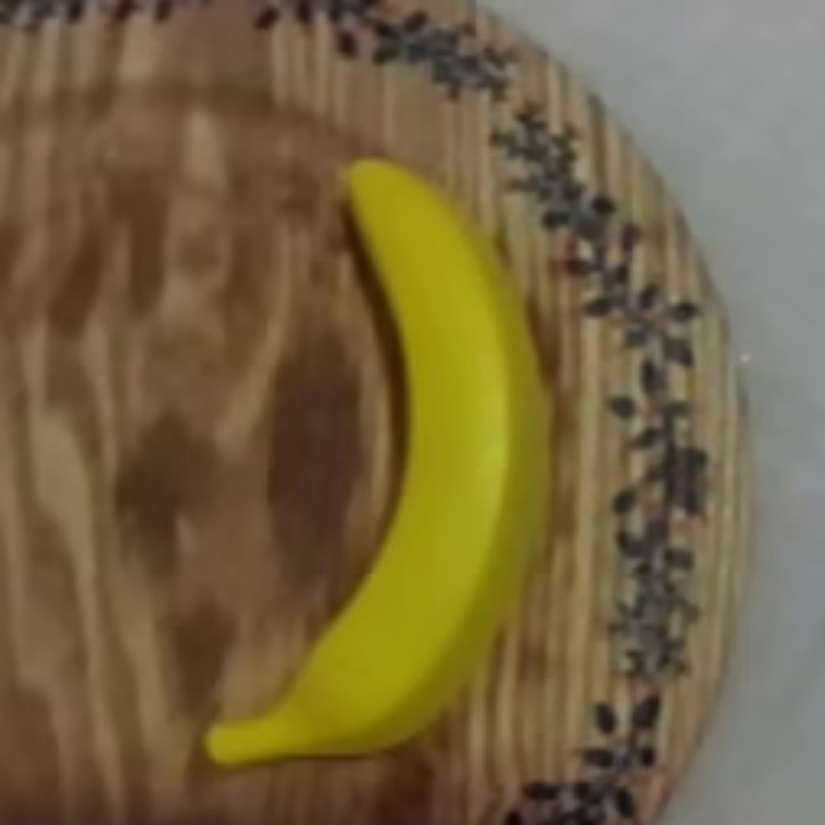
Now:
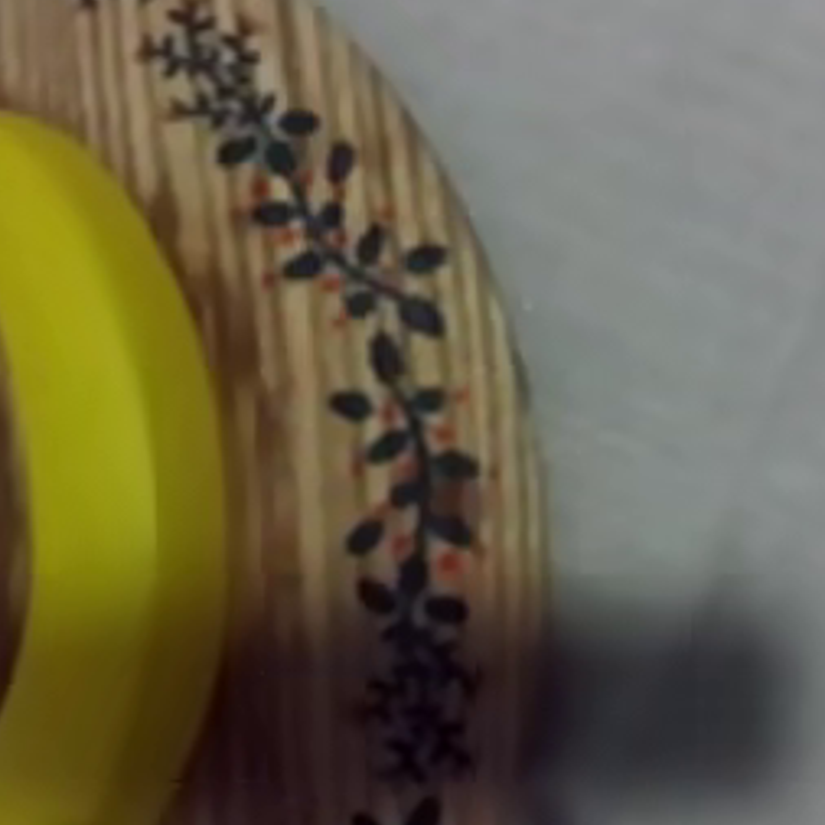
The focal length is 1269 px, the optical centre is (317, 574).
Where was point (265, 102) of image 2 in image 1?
[579, 188]
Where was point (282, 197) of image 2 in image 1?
[586, 255]
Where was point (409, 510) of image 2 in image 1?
[658, 485]
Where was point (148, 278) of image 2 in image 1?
[497, 295]
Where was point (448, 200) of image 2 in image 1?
[702, 274]
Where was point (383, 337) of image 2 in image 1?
[649, 362]
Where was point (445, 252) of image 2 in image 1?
[697, 309]
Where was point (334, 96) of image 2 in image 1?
[629, 191]
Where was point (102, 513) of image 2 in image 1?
[462, 448]
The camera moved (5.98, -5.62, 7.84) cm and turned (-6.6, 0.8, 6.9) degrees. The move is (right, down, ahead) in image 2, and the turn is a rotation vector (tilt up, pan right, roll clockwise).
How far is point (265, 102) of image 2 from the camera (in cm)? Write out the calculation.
Match in image 1: (579, 188)
Lens distortion: too large to triangulate
Depth ~ 23.0 cm
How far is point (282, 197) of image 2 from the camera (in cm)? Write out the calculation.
Match in image 1: (586, 255)
Lens distortion: too large to triangulate
Depth ~ 23.0 cm
